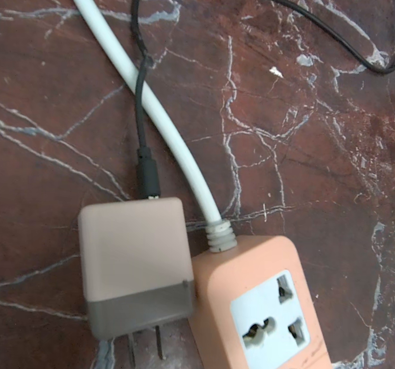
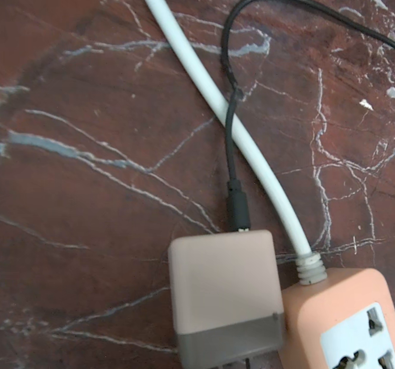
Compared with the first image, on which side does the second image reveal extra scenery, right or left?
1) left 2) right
1) left

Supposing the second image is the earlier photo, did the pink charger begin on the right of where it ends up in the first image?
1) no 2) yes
2) yes

